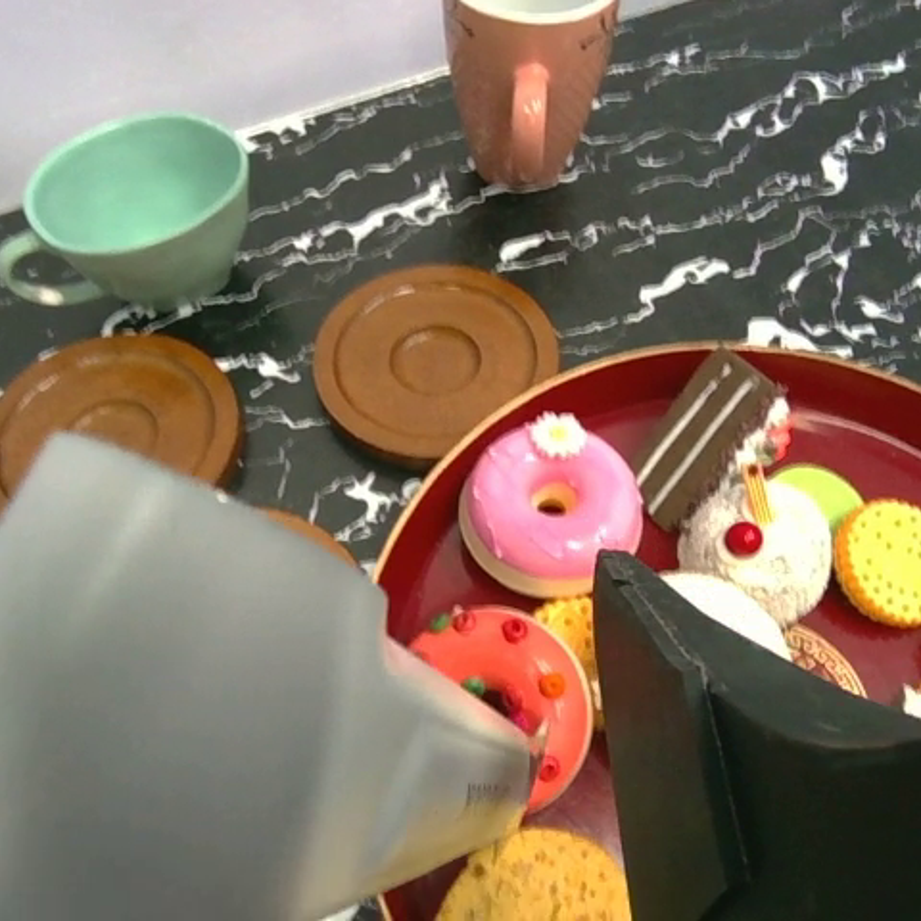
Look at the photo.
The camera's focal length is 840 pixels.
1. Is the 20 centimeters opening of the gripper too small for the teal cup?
Nope
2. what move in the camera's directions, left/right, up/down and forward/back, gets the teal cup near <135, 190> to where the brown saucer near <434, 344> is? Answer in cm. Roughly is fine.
right by 14, down by 7 and back by 1
